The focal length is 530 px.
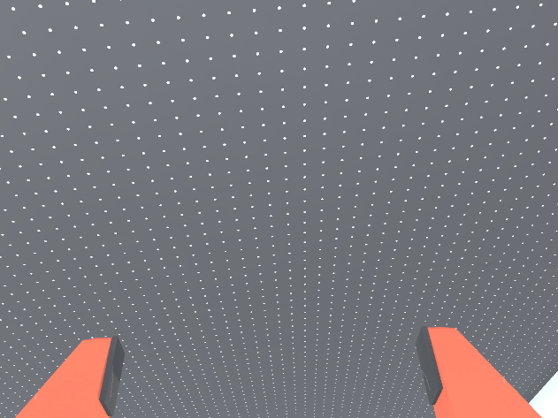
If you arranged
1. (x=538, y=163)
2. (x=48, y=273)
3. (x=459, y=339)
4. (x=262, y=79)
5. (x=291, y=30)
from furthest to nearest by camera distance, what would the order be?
(x=48, y=273), (x=538, y=163), (x=262, y=79), (x=291, y=30), (x=459, y=339)

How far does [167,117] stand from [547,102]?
302 mm

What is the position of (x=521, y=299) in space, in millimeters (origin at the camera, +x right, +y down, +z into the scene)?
(312, 116, 689)

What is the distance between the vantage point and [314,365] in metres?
0.78

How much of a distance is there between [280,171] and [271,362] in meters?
0.39

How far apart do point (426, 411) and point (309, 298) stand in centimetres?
51.7

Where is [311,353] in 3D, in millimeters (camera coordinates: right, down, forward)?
(46, 202, 746)

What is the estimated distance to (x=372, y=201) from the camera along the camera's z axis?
502 mm

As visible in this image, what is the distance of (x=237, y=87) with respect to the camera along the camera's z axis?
15.12 inches

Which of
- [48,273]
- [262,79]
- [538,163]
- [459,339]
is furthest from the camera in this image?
[48,273]

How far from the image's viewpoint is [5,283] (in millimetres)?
536

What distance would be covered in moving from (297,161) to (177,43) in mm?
145

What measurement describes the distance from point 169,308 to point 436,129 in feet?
1.17

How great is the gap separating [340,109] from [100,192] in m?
0.21

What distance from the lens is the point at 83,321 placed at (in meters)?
0.61

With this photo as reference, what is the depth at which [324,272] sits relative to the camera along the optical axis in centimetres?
58.8

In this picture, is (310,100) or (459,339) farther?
(310,100)

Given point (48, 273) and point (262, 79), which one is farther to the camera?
point (48, 273)

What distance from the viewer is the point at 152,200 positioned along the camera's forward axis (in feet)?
1.53

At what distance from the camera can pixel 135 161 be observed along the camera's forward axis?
42.9cm

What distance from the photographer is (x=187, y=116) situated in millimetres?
399

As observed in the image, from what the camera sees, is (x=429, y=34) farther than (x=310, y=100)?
No

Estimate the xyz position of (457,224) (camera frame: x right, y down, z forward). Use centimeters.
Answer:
(18.3, 1.6, 54.7)
